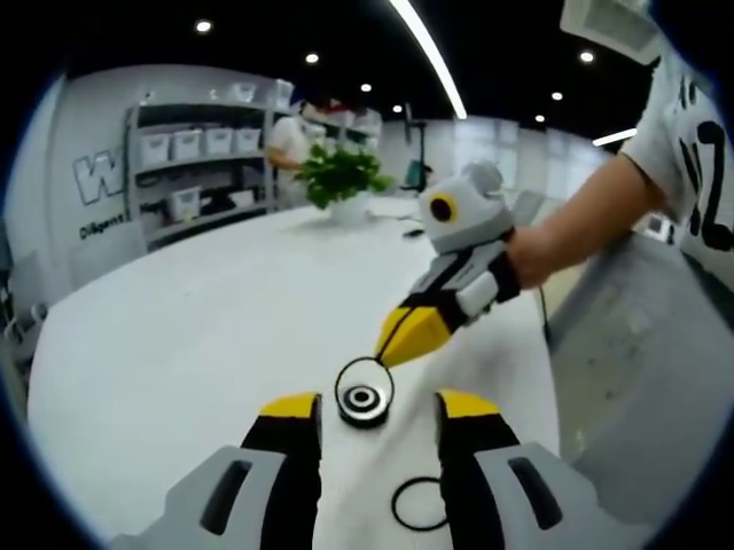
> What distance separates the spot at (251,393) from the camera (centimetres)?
Around 20 centimetres
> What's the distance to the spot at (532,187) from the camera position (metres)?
Around 4.05 metres
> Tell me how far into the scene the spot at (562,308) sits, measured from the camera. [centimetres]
Around 28 centimetres
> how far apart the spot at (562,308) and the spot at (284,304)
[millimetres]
Around 417 millimetres
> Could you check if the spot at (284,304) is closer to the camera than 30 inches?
Yep
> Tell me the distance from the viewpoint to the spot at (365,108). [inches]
Around 148 inches
